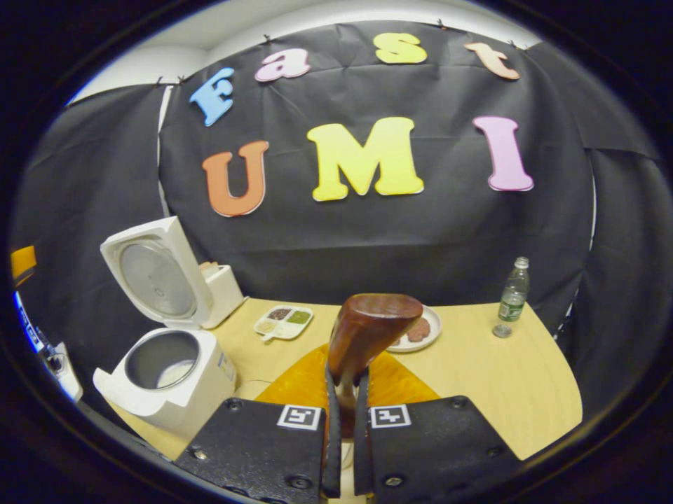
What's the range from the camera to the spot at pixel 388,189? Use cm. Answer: 66.3
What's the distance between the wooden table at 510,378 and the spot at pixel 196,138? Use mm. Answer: 1374
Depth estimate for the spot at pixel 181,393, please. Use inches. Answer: 8.0
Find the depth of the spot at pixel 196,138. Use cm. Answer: 72.6
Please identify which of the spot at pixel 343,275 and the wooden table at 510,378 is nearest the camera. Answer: wooden table at 510,378
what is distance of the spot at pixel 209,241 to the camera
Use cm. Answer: 86.2
